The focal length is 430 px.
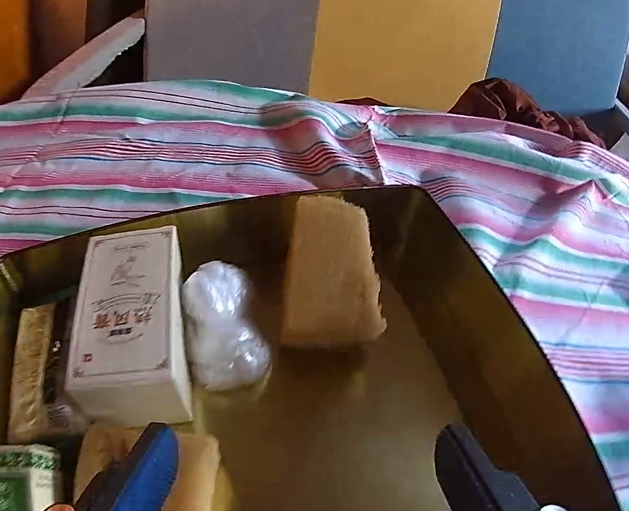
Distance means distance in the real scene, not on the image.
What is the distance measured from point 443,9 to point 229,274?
2.678 feet

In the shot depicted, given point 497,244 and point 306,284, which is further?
point 497,244

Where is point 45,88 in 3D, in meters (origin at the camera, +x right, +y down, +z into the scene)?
(-0.401, -0.269, 0.523)

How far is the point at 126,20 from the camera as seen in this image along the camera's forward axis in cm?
78.4

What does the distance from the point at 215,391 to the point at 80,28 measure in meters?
1.17

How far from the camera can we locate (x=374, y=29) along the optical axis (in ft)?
2.62

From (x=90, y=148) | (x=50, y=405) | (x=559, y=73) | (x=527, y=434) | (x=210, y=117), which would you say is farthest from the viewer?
(x=559, y=73)

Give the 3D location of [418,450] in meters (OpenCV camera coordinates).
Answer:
(0.054, 0.100, 0.200)

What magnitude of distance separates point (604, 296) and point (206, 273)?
1.056 feet

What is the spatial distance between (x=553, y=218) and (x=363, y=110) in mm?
267

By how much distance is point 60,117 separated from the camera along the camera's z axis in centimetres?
39.6

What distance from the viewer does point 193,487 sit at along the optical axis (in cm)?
14.3

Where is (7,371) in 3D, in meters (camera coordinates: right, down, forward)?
(-0.168, 0.057, 0.183)

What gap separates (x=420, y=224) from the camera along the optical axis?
273 millimetres

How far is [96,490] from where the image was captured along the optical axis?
0.07 meters

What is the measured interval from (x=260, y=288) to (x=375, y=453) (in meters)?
0.12

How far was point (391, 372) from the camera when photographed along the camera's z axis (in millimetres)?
232

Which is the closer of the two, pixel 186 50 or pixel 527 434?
pixel 527 434

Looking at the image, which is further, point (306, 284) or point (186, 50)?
point (186, 50)

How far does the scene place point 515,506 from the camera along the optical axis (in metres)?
0.07

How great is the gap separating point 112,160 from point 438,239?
29.1 cm

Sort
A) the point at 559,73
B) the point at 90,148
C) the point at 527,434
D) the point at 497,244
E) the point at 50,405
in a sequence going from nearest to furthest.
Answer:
1. the point at 50,405
2. the point at 527,434
3. the point at 497,244
4. the point at 90,148
5. the point at 559,73

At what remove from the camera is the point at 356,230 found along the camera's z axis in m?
0.23
